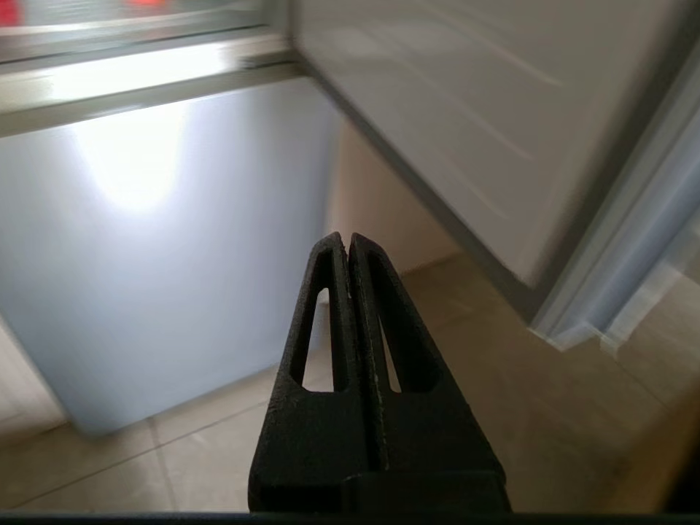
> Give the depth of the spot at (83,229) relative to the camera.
69.3 centimeters
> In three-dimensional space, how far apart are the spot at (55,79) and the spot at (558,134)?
61.8 centimeters
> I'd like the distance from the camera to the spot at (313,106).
77.1 centimeters
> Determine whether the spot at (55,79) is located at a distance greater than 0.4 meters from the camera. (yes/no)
yes
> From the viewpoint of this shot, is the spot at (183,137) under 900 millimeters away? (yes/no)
yes
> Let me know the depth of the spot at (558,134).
33.4 centimeters
